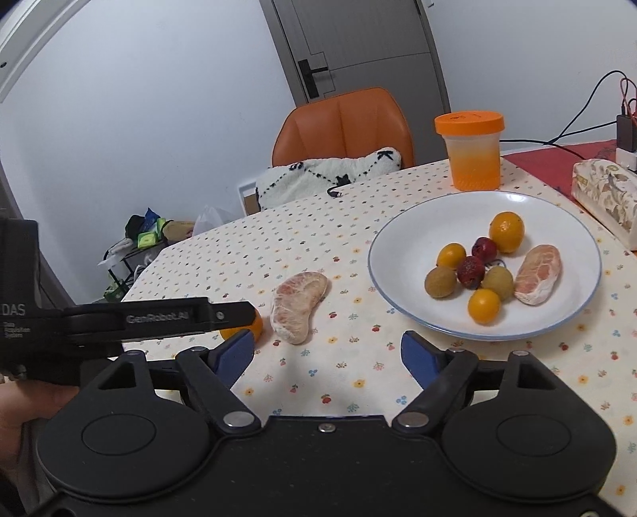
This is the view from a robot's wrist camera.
Q1. What's the camera depth reading for point (548, 167)? (Unit: metres)
A1. 0.388 meters

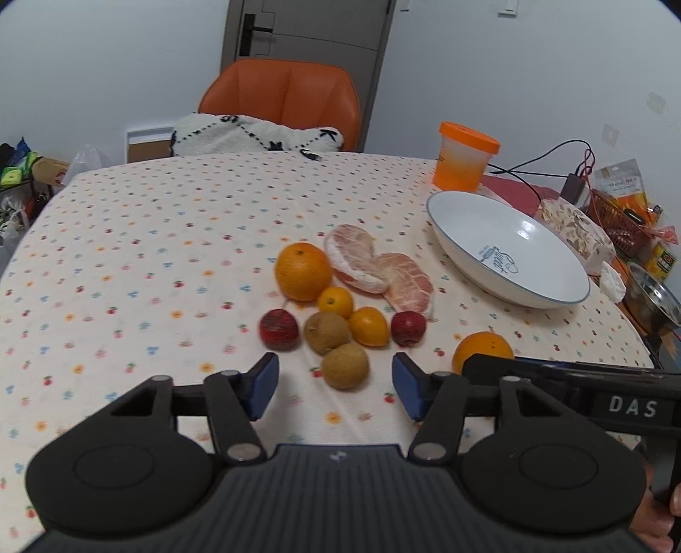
Q2. What's the camera depth reading for point (408, 271)? (Unit: metres)
A2. 0.252 meters

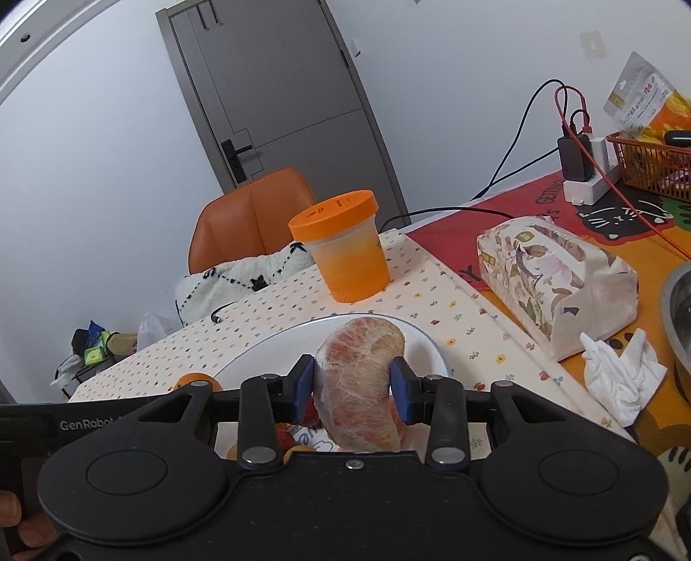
Q3. What's the camera depth reading for point (525, 168)? (Unit: metres)
A3. 0.769 meters

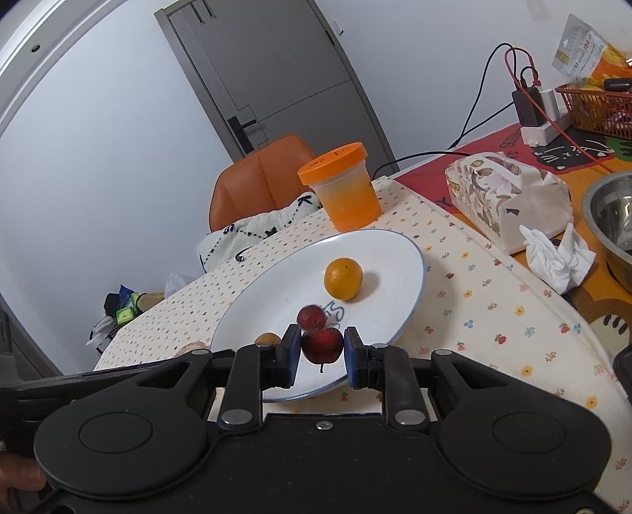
Q4. What's the camera depth reading for point (521, 189)? (Unit: metres)
A4. 0.202 meters

